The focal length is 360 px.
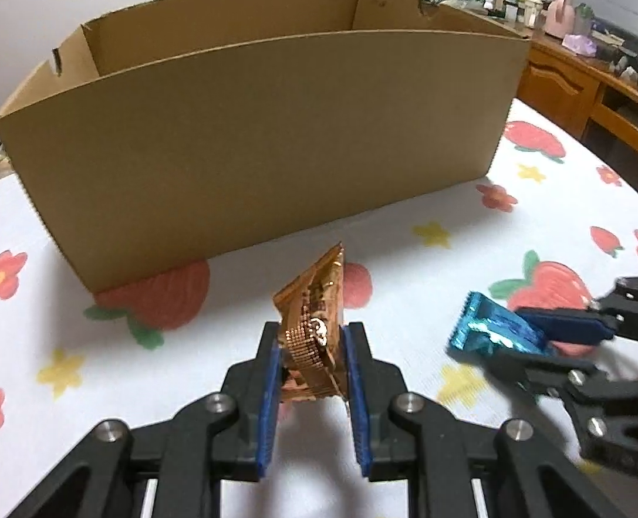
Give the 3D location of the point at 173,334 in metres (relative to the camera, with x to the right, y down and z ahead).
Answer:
(-0.076, 0.040, 0.175)

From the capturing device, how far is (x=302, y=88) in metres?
0.15

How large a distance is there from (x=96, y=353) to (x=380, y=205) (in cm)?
19.9

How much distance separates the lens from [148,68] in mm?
113

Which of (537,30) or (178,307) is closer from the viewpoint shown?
(178,307)

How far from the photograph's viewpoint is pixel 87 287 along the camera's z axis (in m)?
0.18

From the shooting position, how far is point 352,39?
0.453ft

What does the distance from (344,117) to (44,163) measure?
146 mm

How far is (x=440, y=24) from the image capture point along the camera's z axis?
243 mm

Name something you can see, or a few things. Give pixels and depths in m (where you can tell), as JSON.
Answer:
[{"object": "white sheet", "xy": [162, 384], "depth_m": 0.156}, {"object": "wooden desk", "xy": [613, 104]}]

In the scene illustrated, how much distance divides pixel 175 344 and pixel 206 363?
0.02m

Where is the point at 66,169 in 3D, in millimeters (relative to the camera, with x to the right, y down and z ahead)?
(-112, -38, 127)

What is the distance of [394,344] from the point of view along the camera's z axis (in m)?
0.18

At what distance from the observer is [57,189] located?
13.2 centimetres

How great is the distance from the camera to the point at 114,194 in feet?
0.49

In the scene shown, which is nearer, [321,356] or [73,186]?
[321,356]

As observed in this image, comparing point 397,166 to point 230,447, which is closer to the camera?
point 230,447

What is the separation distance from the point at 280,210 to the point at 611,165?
171.8 centimetres
